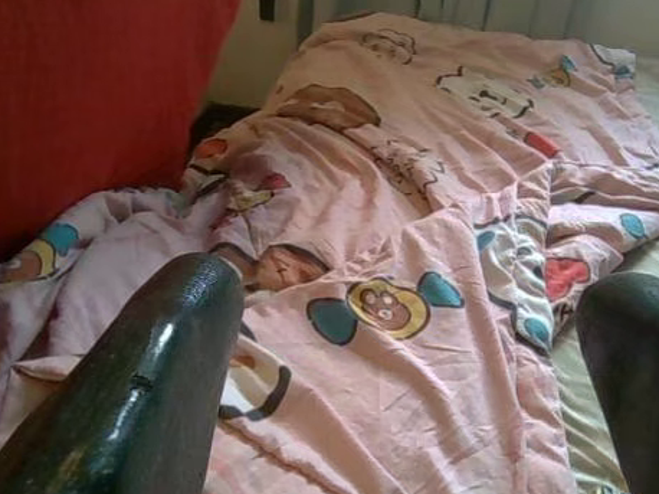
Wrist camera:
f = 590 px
For pixel (233, 307) versus pixel (110, 262), the deeper object is pixel (110, 262).
The distance between the camera and pixel (124, 245) comes out to 22.6 inches.
From pixel (606, 173) to pixel (233, 307) it is 31.4 inches.
Pixel (606, 173) is at a depth of 30.7 inches.
The camera is separated from pixel (256, 281) by 22.9 inches.
